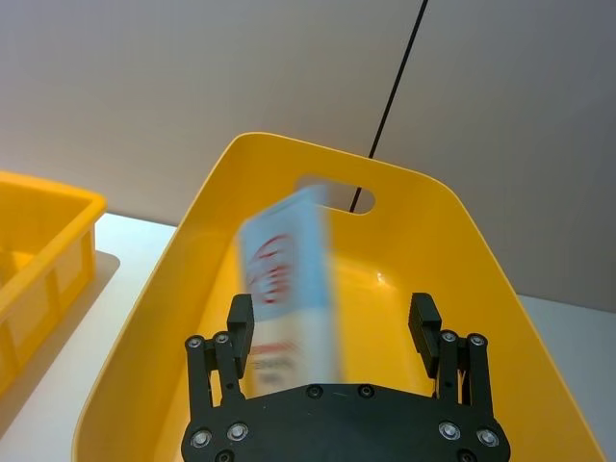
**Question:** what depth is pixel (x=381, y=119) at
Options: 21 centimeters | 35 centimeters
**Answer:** 35 centimeters

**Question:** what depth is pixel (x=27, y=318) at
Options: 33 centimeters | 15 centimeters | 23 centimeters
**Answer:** 23 centimeters

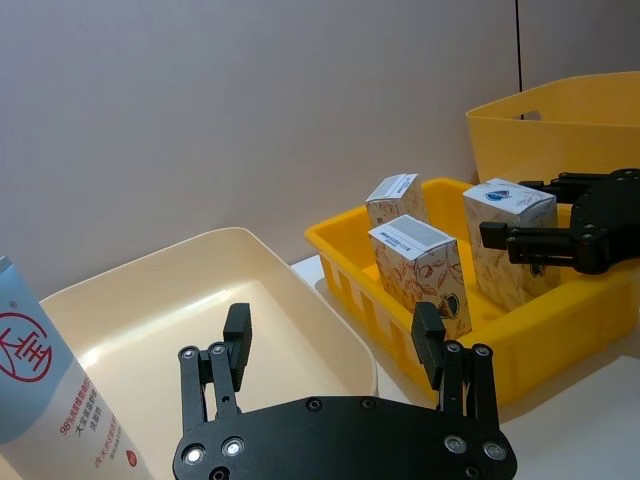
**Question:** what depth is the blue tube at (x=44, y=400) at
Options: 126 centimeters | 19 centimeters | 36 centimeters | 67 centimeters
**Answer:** 19 centimeters

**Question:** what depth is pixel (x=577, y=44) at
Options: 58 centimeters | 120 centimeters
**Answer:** 58 centimeters

